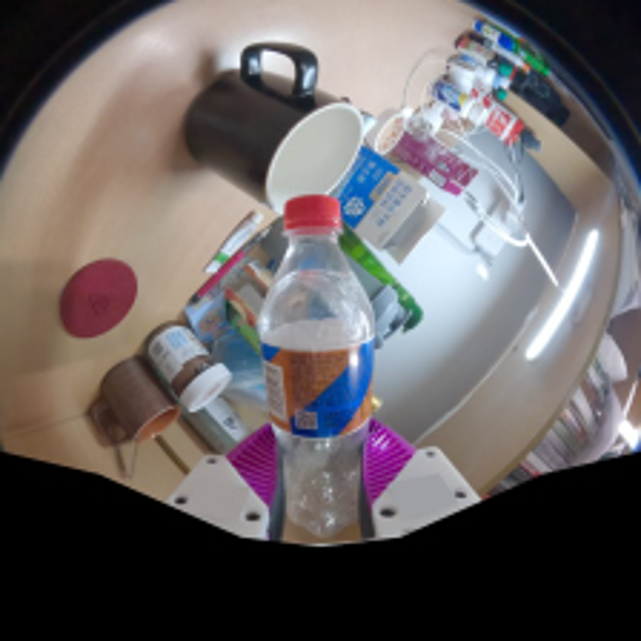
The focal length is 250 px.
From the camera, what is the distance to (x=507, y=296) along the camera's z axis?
0.514 m

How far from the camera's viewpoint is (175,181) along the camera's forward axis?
15.8 cm

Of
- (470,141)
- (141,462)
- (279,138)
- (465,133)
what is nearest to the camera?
(279,138)

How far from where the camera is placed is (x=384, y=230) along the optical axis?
357 mm

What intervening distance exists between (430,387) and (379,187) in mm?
488

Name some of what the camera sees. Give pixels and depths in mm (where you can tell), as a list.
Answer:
- bottle (319, 367)
- red disc (104, 290)
- white cup (316, 150): 148 mm
- dark kettle (247, 115): 99 mm

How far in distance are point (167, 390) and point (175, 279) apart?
16.7cm

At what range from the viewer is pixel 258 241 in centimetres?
33.8

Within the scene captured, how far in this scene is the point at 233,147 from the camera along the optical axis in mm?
114

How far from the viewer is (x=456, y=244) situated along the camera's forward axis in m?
0.543

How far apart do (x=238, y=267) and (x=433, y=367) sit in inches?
19.89

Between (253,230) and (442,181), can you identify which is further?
(442,181)

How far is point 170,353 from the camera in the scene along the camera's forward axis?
0.277 metres

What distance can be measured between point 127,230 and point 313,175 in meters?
0.160

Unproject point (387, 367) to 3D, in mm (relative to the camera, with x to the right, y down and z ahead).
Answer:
(165, 122, 607)

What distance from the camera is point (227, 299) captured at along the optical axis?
0.367m

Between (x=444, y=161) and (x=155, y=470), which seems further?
(x=444, y=161)

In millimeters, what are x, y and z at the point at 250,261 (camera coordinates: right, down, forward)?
(-104, -83, 346)
